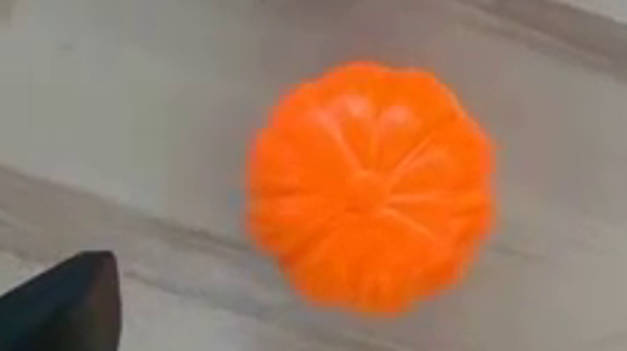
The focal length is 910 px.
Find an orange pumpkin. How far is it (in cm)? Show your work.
Location: (374, 151)
Endpoints: (370, 65), (370, 313)
Span in the image = 313 - 65 = 248 px
Real span ≈ 4.9 cm
Distance from the camera = focal length · real span / span in the image = 910 · 4.9 / 248 = 18.0 cm
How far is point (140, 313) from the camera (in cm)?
21.4
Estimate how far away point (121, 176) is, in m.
0.213
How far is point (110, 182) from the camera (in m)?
0.213
